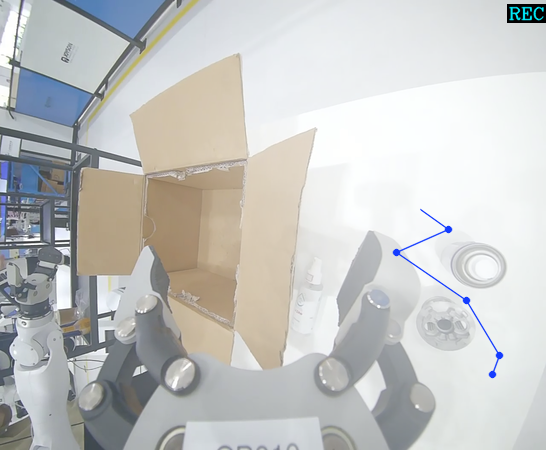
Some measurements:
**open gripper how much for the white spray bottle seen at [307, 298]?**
3.8cm

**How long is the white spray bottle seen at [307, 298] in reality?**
13.3cm

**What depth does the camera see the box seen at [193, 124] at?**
32.0cm

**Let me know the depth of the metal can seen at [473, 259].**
18.1cm

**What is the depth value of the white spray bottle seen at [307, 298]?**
35.5cm

